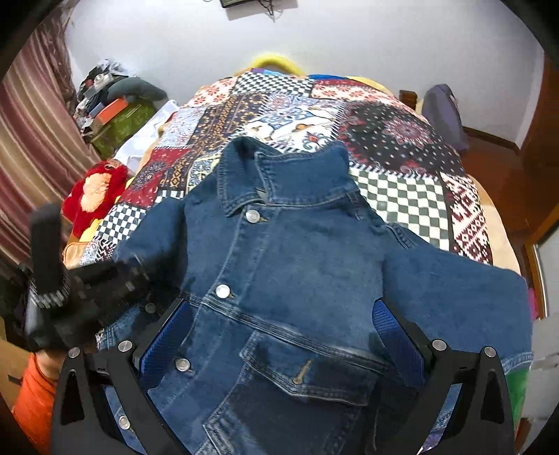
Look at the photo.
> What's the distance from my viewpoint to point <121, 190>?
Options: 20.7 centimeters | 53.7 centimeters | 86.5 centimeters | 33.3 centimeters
53.7 centimeters
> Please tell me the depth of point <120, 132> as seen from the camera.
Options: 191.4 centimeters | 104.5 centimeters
104.5 centimeters
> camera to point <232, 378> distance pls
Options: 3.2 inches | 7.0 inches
7.0 inches
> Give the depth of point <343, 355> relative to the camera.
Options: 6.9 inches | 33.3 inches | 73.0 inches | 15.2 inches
6.9 inches
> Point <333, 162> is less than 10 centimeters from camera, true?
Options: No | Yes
No
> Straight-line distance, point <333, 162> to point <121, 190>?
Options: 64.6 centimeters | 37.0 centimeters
64.6 centimeters
